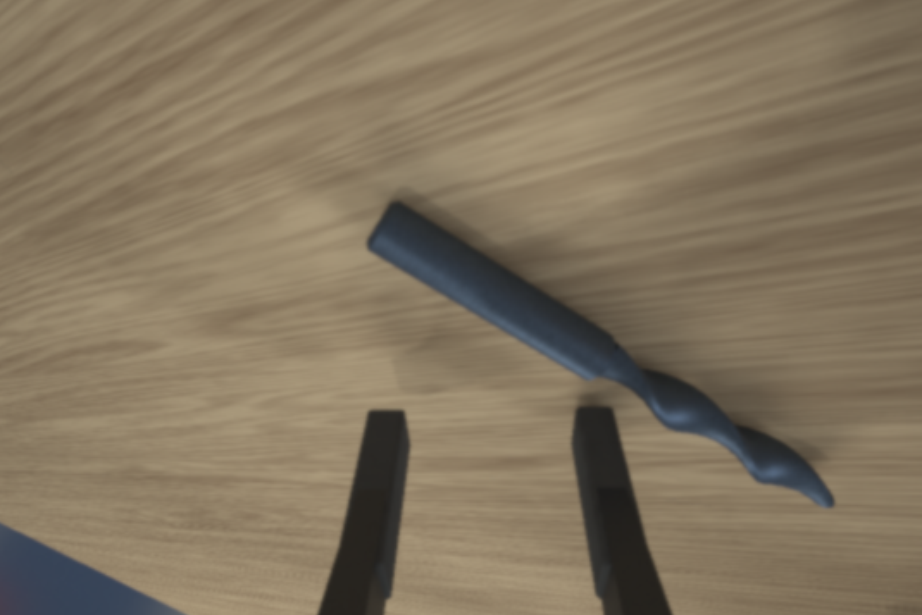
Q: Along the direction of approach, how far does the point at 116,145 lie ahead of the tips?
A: 1.8 cm more.
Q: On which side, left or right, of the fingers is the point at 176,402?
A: I'm going with left.
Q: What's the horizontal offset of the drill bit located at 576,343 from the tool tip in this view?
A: Maybe 1.6 cm to the right.
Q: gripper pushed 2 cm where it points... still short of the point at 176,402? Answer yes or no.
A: yes
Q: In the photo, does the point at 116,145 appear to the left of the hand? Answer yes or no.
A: yes
